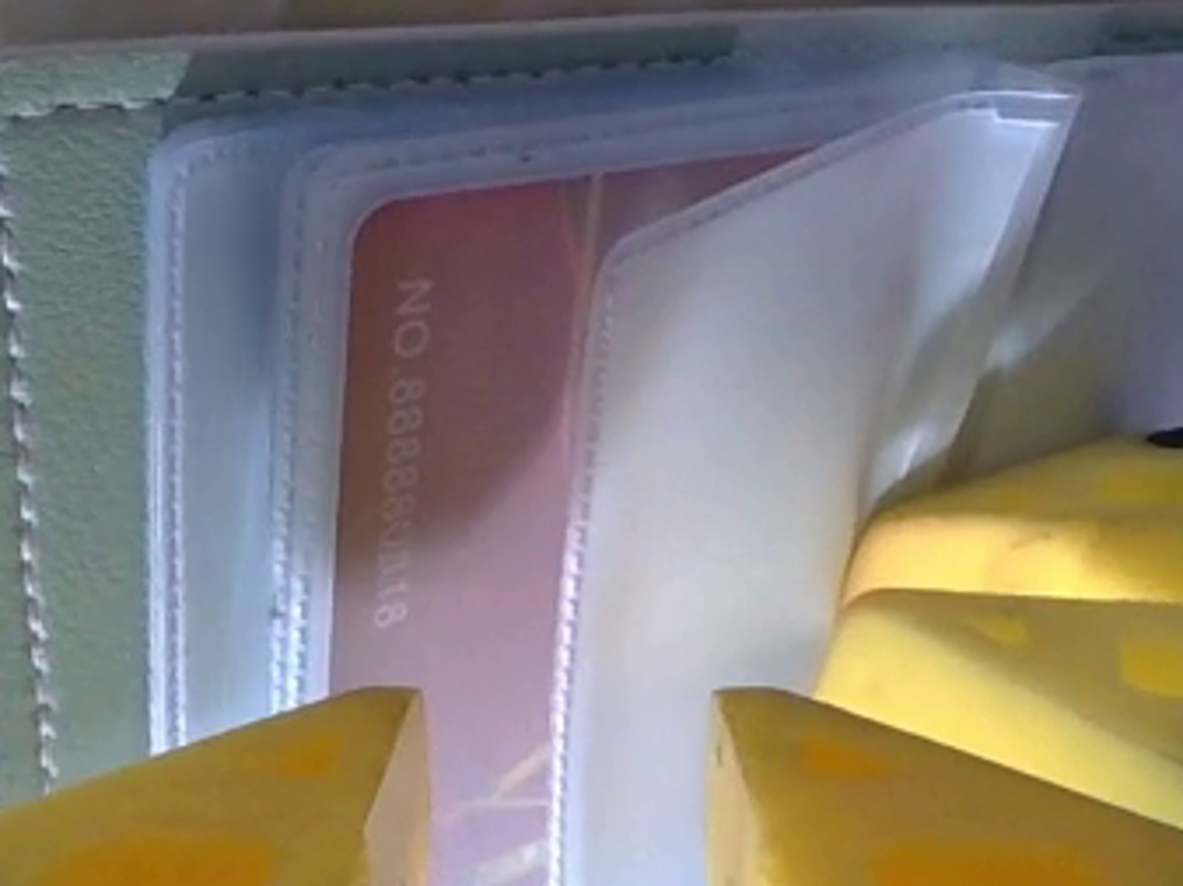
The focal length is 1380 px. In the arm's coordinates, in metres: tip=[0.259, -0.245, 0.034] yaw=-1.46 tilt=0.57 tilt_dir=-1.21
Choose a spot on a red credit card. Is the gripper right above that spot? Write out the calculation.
Red credit card: at (463, 453)
Where the gripper would land: (479, 578)
Error right in the image: about -0.002 m
Error up in the image: about 0.012 m
Image right, in the arm's axes = (cos(yaw), sin(yaw)) = (cos(-1.46), sin(-1.46)) = (0.111, -0.994)
Image up, in the arm's axes = (-sin(yaw), cos(yaw)) = (0.994, 0.111)
Move = error right * image right + error up * image up = -0.002 * (0.111, -0.994) + 0.012 * (0.994, 0.111) = (0.012, 0.003) m
Target = tip + move = (0.259, -0.245) + (0.012, 0.003) = (0.271, -0.242) m
Distance to move = sqrt(0.012^2 + 0.003^2) = 0.012 m
Lined up (within 0.02 m)? 0.012 < 0.02, so yes
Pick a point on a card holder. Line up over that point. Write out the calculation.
Card holder: at (61, 418)
Where the gripper would land: (479, 578)
Error right in the image: about -0.027 m
Error up in the image: about 0.017 m
Image right, in the arm's axes = (cos(yaw), sin(yaw)) = (cos(-1.46), sin(-1.46)) = (0.111, -0.994)
Image up, in the arm's axes = (-sin(yaw), cos(yaw)) = (0.994, 0.111)
Move = error right * image right + error up * image up = -0.027 * (0.111, -0.994) + 0.017 * (0.994, 0.111) = (0.014, 0.029) m
Target = tip + move = (0.259, -0.245) + (0.014, 0.029) = (0.273, -0.216) m
Distance to move = sqrt(0.014^2 + 0.029^2) = 0.032 m
Lined up to begin with (within 0.02 m)? 0.032 >= 0.02, so no
